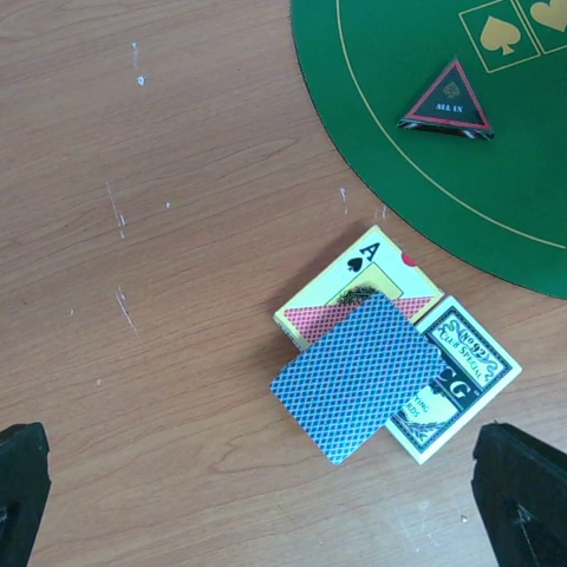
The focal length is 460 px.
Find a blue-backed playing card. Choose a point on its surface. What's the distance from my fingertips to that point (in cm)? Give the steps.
Where the fingertips would meet: pixel (261, 452), depth ~ 9.5 cm
Blue-backed playing card: pixel (341, 389), depth ~ 27.6 cm
Forward = object depth - fingertip depth = 27.6 - 9.5 = 18.1 cm
Right of the fingertips ~ 5.0 cm
Down from the fingertips ~ 2.7 cm
Distance = sqrt(forward**2 + right**2 + down**2) = sqrt(18.1**2 + 5.0**2 + 2.7**2) = 19.0 cm
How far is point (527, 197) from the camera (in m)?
0.33
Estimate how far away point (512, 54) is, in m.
0.34
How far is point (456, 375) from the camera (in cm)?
29.0
